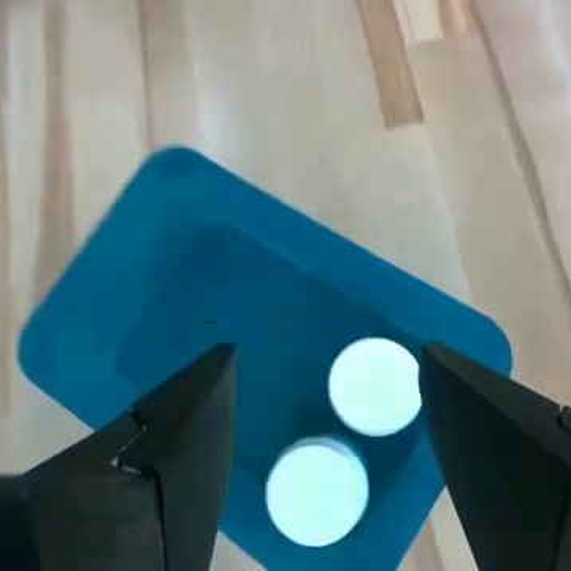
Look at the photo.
> Looking at the picture, what's the actual width of the white bottle cap @ (316, 486)? Use metres. Round it.
Roughly 0.04 meters
> I'd like to know which is nearer the camera: the white bottle cap @ (316, 486) or the blue basket.
The white bottle cap
> How far would I have to move to get from the blue basket @ (206, 268) to the white bottle cap @ (316, 486) in a straight line? Use metres. Round it.
Roughly 0.15 meters
